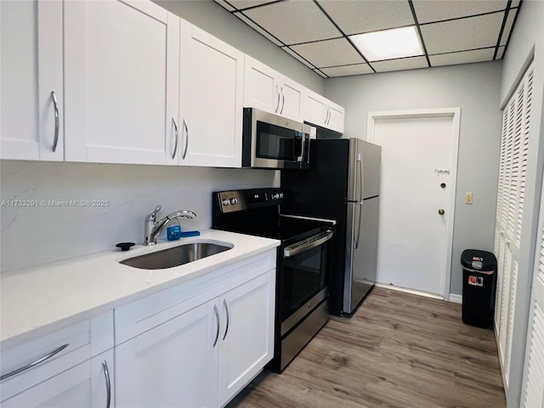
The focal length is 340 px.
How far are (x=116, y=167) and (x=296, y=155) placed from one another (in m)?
1.39

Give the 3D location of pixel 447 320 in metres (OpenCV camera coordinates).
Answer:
(1.60, 1.06, 3.06)

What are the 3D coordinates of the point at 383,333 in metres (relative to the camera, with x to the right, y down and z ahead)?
(0.93, 1.07, 2.78)

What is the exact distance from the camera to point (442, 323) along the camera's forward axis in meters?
3.00

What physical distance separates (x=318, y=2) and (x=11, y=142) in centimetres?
197

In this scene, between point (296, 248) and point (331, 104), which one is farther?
point (331, 104)

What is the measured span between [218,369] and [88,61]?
57.4 inches

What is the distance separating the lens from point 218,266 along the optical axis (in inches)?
61.4

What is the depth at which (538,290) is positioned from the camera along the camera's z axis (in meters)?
1.30

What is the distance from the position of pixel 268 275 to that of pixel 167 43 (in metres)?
1.35

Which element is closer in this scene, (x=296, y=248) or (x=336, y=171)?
(x=296, y=248)

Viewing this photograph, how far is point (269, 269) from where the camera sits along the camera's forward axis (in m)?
2.03

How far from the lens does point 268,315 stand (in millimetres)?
2053

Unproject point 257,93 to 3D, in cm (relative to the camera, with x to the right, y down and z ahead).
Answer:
(-9, -75, 227)

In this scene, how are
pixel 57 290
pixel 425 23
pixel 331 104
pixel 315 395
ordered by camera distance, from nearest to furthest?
1. pixel 57 290
2. pixel 315 395
3. pixel 425 23
4. pixel 331 104

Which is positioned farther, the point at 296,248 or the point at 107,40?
the point at 296,248

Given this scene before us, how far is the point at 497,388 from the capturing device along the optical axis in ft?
6.89

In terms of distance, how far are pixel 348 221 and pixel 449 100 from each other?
174 centimetres

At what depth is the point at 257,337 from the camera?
196 centimetres

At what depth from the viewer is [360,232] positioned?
312 cm

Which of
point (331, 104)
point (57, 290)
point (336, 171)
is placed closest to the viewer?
point (57, 290)

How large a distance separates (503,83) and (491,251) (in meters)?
1.57

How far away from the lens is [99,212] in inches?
65.7
